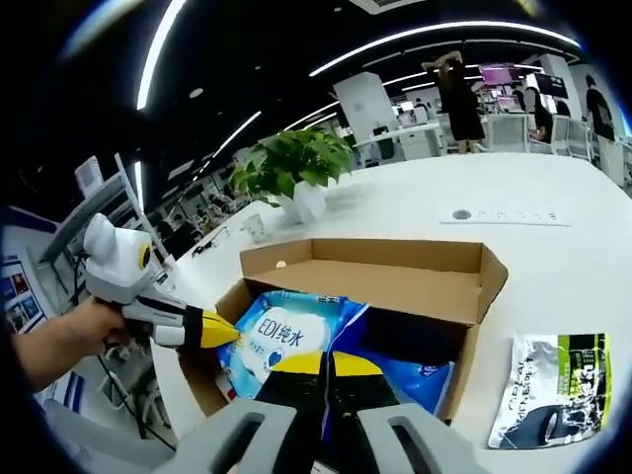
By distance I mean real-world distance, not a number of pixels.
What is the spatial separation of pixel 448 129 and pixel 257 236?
9.374 ft

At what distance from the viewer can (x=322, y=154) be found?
1.689 ft

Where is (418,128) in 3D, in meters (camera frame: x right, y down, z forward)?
(1.325, -1.777, 2.379)

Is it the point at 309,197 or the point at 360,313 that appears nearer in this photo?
the point at 360,313

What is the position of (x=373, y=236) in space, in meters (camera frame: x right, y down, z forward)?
(0.100, -0.035, 0.420)

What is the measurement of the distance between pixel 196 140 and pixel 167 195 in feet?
6.224

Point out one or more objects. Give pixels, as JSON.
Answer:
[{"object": "flat pouch", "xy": [553, 389]}]

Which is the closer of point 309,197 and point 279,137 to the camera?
point 279,137

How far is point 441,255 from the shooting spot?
24.2 centimetres

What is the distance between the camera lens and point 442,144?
91.31 inches

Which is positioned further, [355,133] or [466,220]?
[355,133]

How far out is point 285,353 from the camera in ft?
0.478

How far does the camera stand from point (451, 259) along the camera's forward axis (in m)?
0.234

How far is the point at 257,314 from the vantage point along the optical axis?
20.6 centimetres

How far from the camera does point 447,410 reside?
0.229 feet

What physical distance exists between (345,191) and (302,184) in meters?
0.265

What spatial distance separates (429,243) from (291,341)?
0.686ft

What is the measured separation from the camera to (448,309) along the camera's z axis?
0.128 meters
